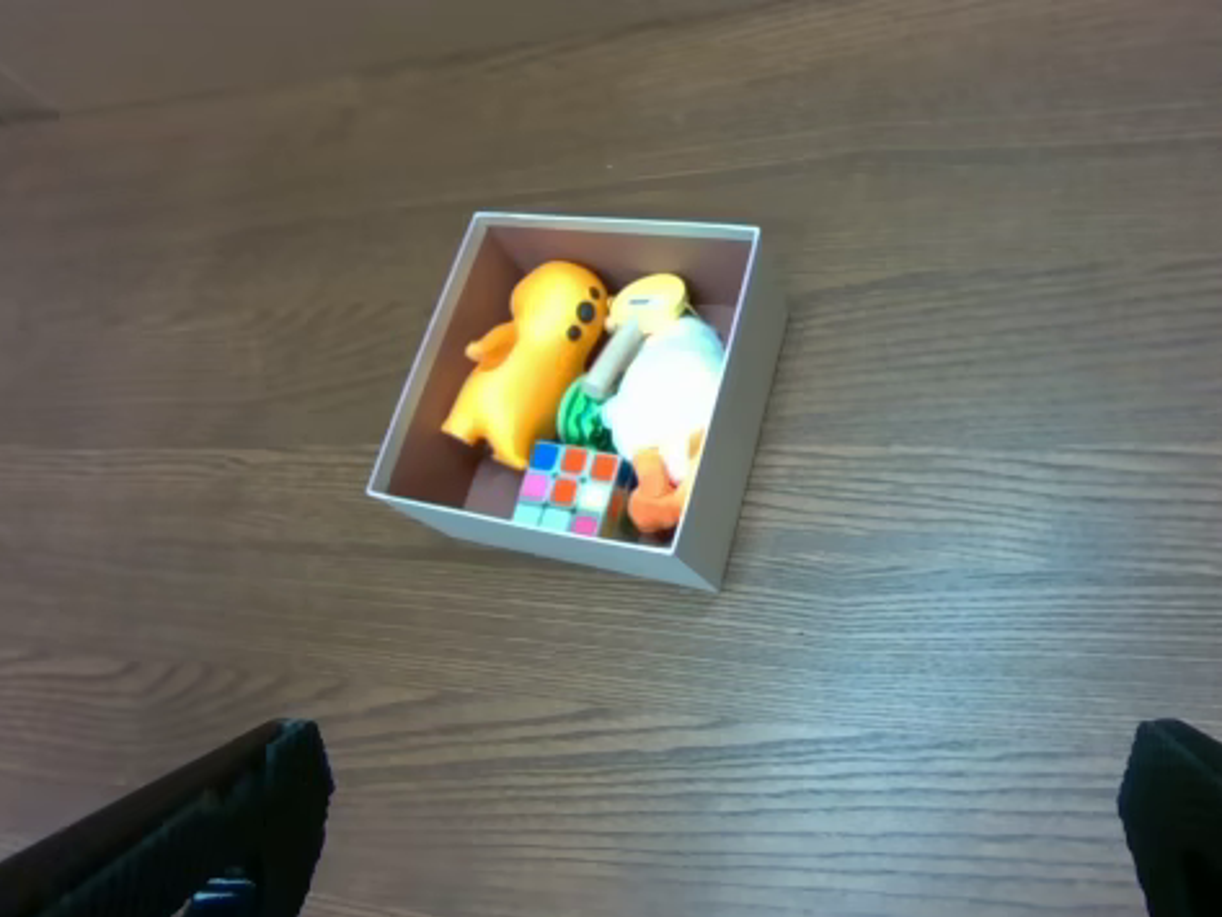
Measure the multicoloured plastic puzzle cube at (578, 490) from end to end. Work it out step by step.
True size ≈ 6.4 cm
Opposite edges: (522, 480), (626, 499)
Size in pixels = √((626 - 522)² + (499 - 480)²) = 106 px
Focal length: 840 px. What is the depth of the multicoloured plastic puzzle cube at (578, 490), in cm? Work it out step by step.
Distance = focal length · true size / size in pixels = 840 · 6.4 / 106 = 50.7 cm
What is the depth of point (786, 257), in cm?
56.6
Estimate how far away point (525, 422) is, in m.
0.513
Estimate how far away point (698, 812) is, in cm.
45.3
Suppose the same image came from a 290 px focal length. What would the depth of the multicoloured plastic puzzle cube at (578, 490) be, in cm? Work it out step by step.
Distance = focal length · true size / size in pixels = 290 · 6.4 / 106 = 17.5 cm
